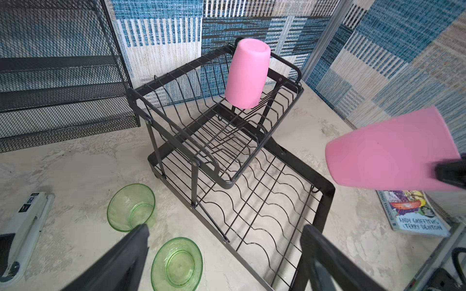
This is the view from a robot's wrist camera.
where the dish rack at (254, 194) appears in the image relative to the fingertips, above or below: above
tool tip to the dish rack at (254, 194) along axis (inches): 11
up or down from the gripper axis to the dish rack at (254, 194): down
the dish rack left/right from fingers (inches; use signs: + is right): +3
